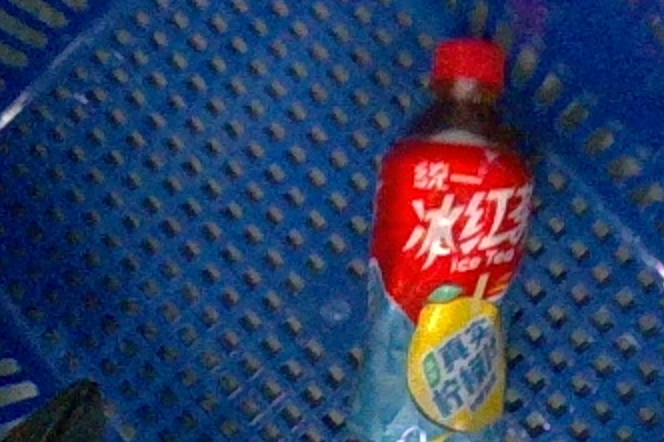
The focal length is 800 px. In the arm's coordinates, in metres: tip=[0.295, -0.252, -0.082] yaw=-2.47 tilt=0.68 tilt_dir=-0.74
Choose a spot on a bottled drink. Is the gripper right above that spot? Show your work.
Bottled drink: at (443, 291)
Going straight down, the gripper lands at: (444, 372)
Error right in the picture ≈ -0.001 m
Error up in the picture ≈ 0.031 m
Picture right, in the arm's axes = (cos(yaw), sin(yaw)) = (cos(-2.47), sin(-2.47)) = (-0.783, -0.622)
Picture up, in the arm's axes = (-sin(yaw), cos(yaw)) = (0.622, -0.783)
Move = error right × picture right + error up × picture up = -0.001 × (-0.783, -0.622) + 0.031 × (0.622, -0.783) = (0.020, -0.024) m
New position = tip + move = (0.295, -0.252) + (0.020, -0.024) = (0.315, -0.276) m
Length of the move = √(0.020² + (-0.024)²) = 0.031 m
Lined up (within 0.02 m)? 0.031 ≥ 0.02, so no
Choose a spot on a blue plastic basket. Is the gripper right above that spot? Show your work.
Blue plastic basket: at (121, 205)
Going straight down, the gripper lands at: (444, 372)
Error right in the picture ≈ -0.156 m
Error up in the picture ≈ 0.075 m
Picture right, in the arm's axes = (cos(yaw), sin(yaw)) = (cos(-2.47), sin(-2.47)) = (-0.783, -0.622)
Picture up, in the arm's axes = (-sin(yaw), cos(yaw)) = (0.622, -0.783)
Move = error right × picture right + error up × picture up = -0.156 × (-0.783, -0.622) + 0.075 × (0.622, -0.783) = (0.169, 0.038) m
New position = tip + move = (0.295, -0.252) + (0.169, 0.038) = (0.464, -0.214) m
Length of the move = √(0.169² + 0.038²) = 0.173 m
Lined up (within 0.02 m)? 0.173 ≥ 0.02, so no
